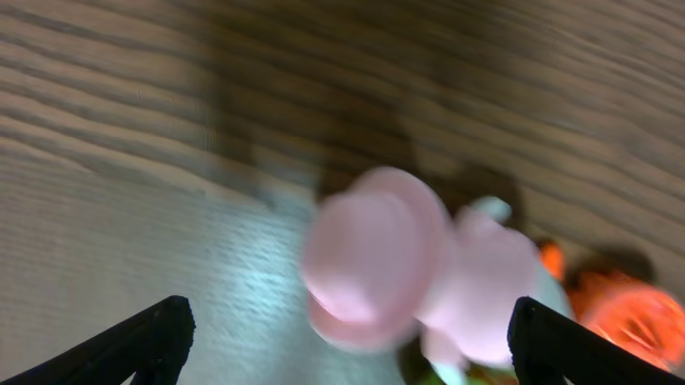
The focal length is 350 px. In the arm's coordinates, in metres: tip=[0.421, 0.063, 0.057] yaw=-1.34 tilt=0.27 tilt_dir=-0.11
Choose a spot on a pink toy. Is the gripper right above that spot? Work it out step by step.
Pink toy: pixel (396, 257)
Where the gripper would land: (336, 285)
Gap right in the picture ≈ 0.019 m
Gap up in the picture ≈ 0.010 m
Picture right, in the arm's axes = (cos(yaw), sin(yaw)) = (cos(-1.34), sin(-1.34)) = (0.229, -0.973)
Picture up, in the arm's axes = (-sin(yaw), cos(yaw)) = (0.973, 0.229)
Move = gap right × picture right + gap up × picture up = 0.019 × (0.229, -0.973) + 0.010 × (0.973, 0.229) = (0.014, -0.016) m
Goal = tip + move = (0.421, 0.063) + (0.014, -0.016) = (0.435, 0.047) m
Distance to move = √(0.014² + (-0.016)²) = 0.021 m
Lined up (within 0.02 m)? 0.021 ≥ 0.02, so no
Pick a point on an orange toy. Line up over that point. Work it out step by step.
Orange toy: pixel (632, 320)
Where the gripper would land: (336, 285)
Gap right in the picture ≈ 0.136 m
Gap up in the picture ≈ -0.035 m
Picture right, in the arm's axes = (cos(yaw), sin(yaw)) = (cos(-1.34), sin(-1.34)) = (0.229, -0.973)
Picture up, in the arm's axes = (-sin(yaw), cos(yaw)) = (0.973, 0.229)
Move = gap right × picture right + gap up × picture up = 0.136 × (0.229, -0.973) + (-0.035) × (0.973, 0.229) = (-0.003, -0.140) m
Goal = tip + move = (0.421, 0.063) + (-0.003, -0.140) = (0.418, -0.077) m
Distance to move = √((-0.003)² + (-0.140)²) = 0.140 m
Lined up already (within 0.02 m)? 0.140 ≥ 0.02, so no
